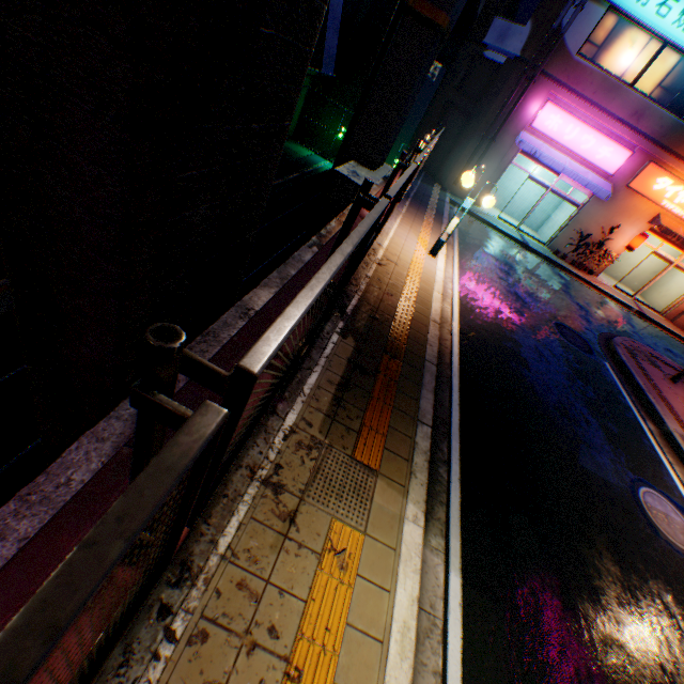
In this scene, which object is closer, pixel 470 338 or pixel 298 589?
pixel 298 589

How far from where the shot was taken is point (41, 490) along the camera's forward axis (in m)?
2.19

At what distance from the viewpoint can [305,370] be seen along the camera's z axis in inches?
168

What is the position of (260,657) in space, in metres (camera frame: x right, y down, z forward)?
(-0.54, 2.08, 2.25)

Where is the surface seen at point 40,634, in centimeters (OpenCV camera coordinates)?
(-41, 40, 47)

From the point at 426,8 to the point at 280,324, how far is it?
15.4 m

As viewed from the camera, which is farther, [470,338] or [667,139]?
[667,139]

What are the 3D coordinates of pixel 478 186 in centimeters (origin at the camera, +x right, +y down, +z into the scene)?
(706, -806, 1772)

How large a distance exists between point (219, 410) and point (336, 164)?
55.4 feet

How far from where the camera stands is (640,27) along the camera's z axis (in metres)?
13.4

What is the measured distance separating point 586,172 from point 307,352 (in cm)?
1879

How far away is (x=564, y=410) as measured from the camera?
692cm

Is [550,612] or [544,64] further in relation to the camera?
[544,64]

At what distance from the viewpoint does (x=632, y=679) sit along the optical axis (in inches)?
137

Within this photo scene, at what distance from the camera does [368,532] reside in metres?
3.16

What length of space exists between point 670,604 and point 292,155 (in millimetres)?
35518

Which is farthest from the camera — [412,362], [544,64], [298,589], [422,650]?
[544,64]

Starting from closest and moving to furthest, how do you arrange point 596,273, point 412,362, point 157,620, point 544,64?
point 157,620 < point 412,362 < point 544,64 < point 596,273

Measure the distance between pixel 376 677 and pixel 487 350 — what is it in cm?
614

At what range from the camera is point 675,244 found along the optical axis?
1714 cm

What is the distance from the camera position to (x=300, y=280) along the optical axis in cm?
379

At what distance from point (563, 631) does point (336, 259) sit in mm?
4522

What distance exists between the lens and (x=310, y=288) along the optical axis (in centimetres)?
138
